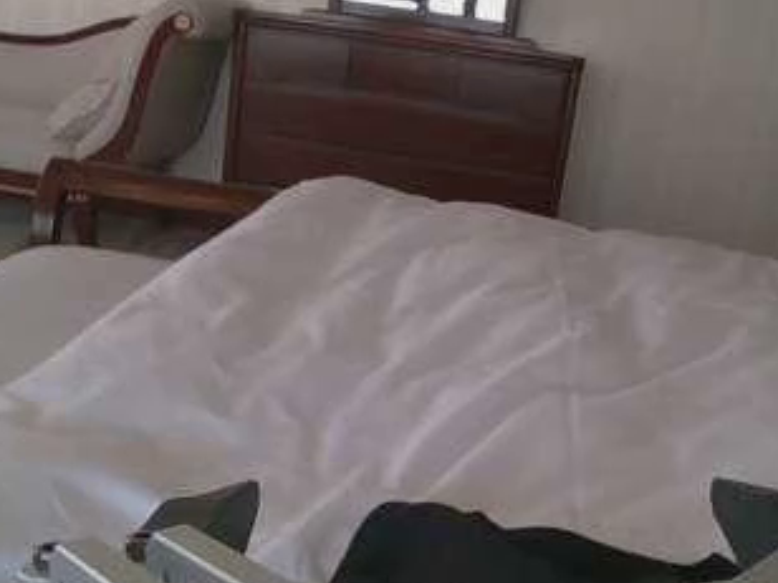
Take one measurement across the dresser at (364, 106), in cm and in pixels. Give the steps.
Physical size ≈ 111.5 cm
Opposite edges: (230, 93), (569, 127)
Size in pixels = √((569 − 230)² + (127 − 93)²) = 341 px
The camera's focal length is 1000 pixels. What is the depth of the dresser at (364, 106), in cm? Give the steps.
Depth = focal length × physical size / size in pixels = 1000 × 111.5 / 341 = 327.0 cm
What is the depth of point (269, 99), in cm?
327.3
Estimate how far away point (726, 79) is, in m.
3.600
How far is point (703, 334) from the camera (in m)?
1.236
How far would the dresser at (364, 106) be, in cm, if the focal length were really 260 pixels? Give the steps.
Depth = focal length × physical size / size in pixels = 260 × 111.5 / 341 = 85.0 cm
